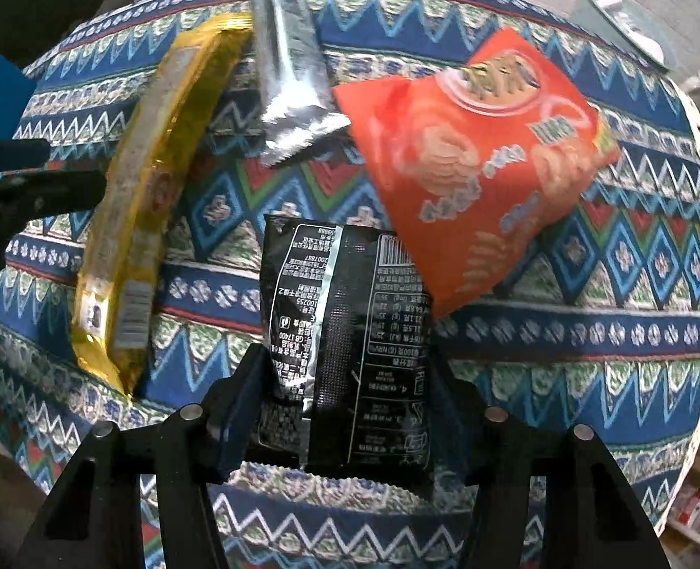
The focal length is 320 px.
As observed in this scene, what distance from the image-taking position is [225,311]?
0.144m

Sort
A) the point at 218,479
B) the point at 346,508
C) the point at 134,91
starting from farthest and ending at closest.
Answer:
the point at 134,91
the point at 346,508
the point at 218,479

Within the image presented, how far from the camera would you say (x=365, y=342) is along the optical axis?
99 millimetres

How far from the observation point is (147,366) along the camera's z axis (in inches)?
5.52

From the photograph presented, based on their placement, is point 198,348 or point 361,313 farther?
point 198,348

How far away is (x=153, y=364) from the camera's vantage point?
0.140 metres

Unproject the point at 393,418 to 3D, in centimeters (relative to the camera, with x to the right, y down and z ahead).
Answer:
(1.4, 4.2, 9.3)

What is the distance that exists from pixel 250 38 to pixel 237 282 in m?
0.156

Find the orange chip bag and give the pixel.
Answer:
[480,167]

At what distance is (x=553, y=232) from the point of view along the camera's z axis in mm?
134

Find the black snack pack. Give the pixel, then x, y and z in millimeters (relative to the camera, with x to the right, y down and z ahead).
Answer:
[352, 331], at (1, 15, 99)

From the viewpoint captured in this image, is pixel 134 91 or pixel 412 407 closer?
pixel 412 407

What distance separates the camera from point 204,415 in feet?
0.222

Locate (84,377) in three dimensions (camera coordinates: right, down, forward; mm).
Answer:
(-163, 59, 137)

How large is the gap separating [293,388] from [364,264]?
4.8cm

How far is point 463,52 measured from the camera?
14.2 cm

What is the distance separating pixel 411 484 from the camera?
9.1 cm

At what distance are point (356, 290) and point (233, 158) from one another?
10.2 centimetres

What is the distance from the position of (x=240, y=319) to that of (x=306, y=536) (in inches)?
4.58

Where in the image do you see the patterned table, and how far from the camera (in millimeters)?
(587, 300), 131 millimeters
